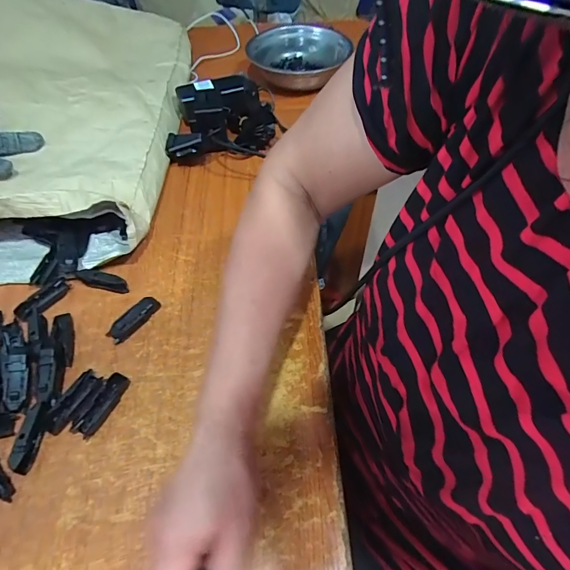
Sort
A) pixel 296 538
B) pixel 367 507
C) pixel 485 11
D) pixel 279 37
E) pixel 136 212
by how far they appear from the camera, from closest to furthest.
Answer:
pixel 485 11, pixel 296 538, pixel 367 507, pixel 136 212, pixel 279 37

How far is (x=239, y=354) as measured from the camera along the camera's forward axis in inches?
12.13

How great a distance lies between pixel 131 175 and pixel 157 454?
0.37 metres

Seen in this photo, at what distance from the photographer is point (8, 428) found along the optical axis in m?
0.39

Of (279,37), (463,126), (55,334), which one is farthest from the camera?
(279,37)

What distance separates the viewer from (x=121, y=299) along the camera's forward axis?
0.48 metres

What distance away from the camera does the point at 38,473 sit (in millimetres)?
371

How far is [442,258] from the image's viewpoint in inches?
9.97

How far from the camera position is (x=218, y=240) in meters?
0.54

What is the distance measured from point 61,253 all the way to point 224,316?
1.014ft

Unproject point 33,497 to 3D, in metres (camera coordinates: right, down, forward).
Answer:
(-0.231, 0.195, 0.359)

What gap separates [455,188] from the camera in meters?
0.23

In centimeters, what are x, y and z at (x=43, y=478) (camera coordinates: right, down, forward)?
(-22.7, 18.2, 36.8)

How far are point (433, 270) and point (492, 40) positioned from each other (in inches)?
5.01

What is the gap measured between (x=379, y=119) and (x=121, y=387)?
351 millimetres

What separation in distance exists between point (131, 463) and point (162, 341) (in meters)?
0.13

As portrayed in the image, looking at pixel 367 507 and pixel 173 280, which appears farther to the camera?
pixel 173 280

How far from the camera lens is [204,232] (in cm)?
54.5

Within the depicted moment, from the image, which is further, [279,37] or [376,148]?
[279,37]

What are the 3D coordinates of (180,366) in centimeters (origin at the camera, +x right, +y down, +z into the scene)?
(-11.5, 9.0, 43.2)

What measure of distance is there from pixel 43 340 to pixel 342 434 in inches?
13.88

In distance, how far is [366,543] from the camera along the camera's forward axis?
38.8 centimetres

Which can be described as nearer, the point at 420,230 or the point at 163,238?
the point at 420,230
